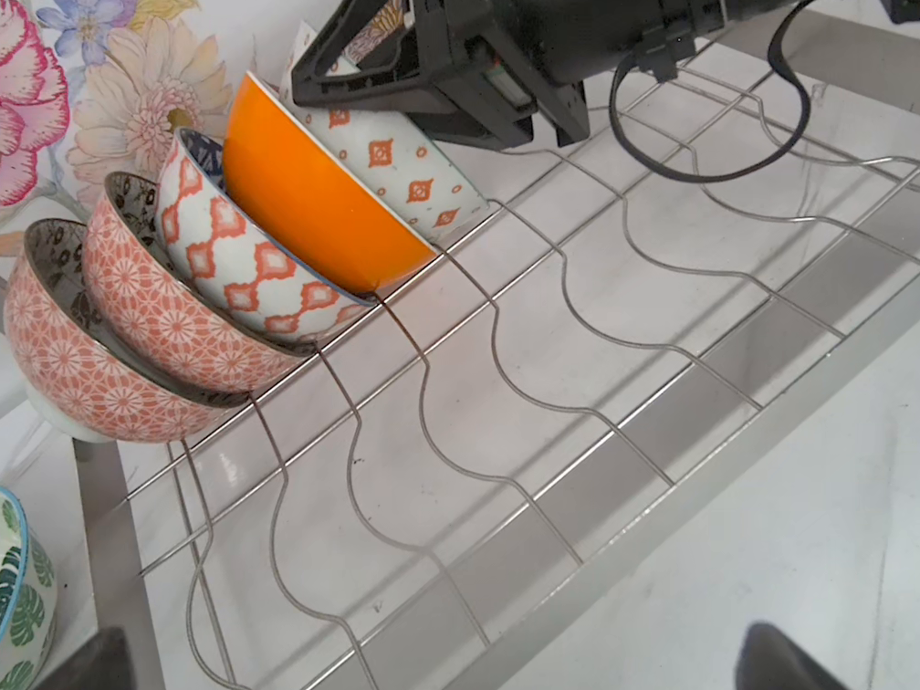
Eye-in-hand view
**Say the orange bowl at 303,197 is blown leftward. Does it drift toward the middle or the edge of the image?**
The edge

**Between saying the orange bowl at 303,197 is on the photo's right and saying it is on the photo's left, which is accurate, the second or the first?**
The second

